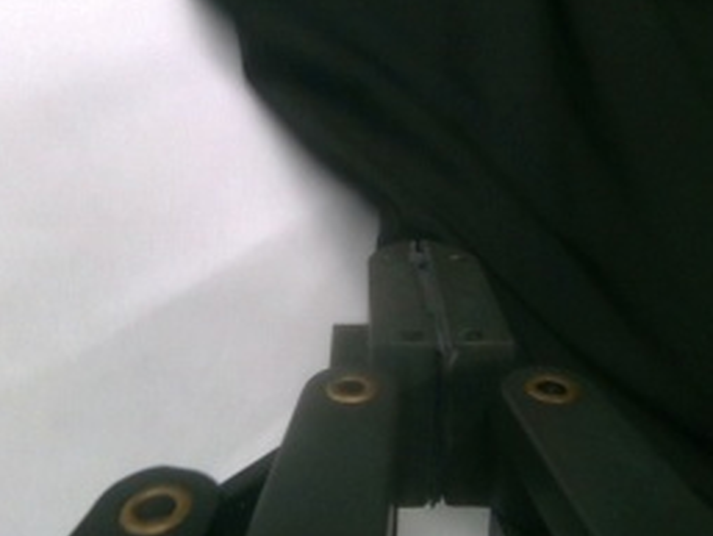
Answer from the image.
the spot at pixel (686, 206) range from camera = 17.3 centimeters
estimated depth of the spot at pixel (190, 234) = 13.6 centimeters
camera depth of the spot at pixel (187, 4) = 16.5 centimeters
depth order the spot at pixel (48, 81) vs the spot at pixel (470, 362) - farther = the spot at pixel (48, 81)
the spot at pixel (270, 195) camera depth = 14.5 centimeters
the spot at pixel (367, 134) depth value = 15.6 centimeters
